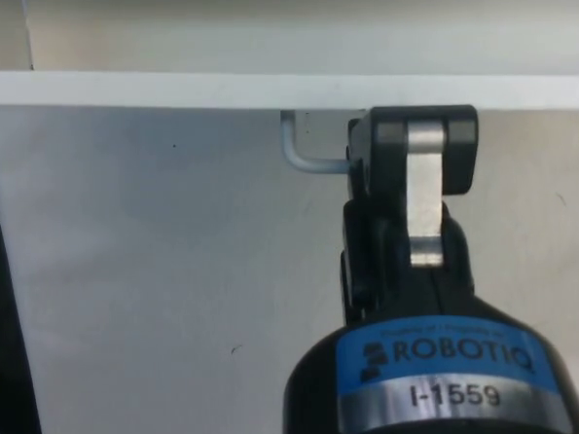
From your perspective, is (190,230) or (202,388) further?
(202,388)

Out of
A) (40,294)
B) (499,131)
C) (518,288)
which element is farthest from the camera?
(40,294)

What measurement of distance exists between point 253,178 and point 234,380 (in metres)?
0.225

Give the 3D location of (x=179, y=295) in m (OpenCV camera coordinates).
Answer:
(-0.112, 0.080, 0.605)

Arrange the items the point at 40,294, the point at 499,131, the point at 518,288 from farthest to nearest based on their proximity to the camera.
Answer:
1. the point at 40,294
2. the point at 518,288
3. the point at 499,131

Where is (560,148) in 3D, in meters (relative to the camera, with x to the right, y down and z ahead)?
(0.239, -0.060, 0.524)

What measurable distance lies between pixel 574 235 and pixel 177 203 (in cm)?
37.3

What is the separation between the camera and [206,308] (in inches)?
23.91

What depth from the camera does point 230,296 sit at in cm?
60.0

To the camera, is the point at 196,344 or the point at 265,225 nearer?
the point at 265,225

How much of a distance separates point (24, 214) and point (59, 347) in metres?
0.150

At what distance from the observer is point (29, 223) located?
1.956 feet

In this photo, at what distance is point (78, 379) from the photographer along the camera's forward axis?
2.129ft

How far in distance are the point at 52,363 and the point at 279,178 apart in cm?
32.7

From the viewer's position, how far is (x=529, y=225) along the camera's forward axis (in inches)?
21.54

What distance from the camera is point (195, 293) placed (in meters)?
0.603

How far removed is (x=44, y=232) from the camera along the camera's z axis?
59.8 cm

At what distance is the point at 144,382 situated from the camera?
64.2 cm

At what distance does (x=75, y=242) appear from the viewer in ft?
1.963

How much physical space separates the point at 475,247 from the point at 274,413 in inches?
10.91

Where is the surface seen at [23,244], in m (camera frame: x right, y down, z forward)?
(-0.267, 0.028, 0.604)

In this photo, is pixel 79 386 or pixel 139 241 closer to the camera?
pixel 139 241

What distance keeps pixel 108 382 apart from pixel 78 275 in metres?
0.127
